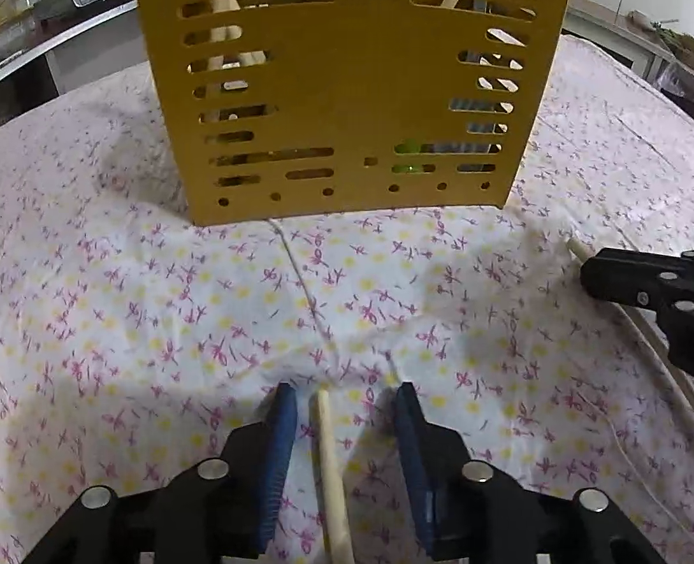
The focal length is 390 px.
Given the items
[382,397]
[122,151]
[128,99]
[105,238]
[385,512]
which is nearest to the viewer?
[385,512]

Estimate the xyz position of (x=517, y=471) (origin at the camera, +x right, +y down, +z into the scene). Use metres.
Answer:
(0.055, 0.060, 0.108)

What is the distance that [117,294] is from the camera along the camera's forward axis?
14.3cm

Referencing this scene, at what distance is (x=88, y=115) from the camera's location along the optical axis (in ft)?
0.795

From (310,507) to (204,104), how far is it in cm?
13.8

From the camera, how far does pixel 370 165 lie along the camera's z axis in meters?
0.161

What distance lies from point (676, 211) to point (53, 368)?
1.177ft

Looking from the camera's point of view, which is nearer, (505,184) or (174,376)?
(174,376)

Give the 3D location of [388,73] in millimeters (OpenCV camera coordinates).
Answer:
(15, -76, 128)

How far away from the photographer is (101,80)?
0.291 metres

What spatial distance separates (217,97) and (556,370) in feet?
0.520

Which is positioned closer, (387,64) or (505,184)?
(387,64)

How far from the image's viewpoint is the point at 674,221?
19.1cm

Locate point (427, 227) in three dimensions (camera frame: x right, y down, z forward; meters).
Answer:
(0.036, -0.025, 0.172)

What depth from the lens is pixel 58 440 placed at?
0.104 meters

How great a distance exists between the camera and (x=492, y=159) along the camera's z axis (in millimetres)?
165

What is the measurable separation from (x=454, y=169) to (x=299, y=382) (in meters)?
0.112

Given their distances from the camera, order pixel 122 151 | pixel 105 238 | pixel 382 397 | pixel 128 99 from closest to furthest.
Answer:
pixel 382 397 < pixel 105 238 < pixel 122 151 < pixel 128 99

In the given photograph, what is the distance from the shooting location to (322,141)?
0.484 ft

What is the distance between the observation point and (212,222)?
0.171 m

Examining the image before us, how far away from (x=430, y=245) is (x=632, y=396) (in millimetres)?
108

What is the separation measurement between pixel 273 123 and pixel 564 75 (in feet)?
1.133

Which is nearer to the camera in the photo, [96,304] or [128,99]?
[96,304]
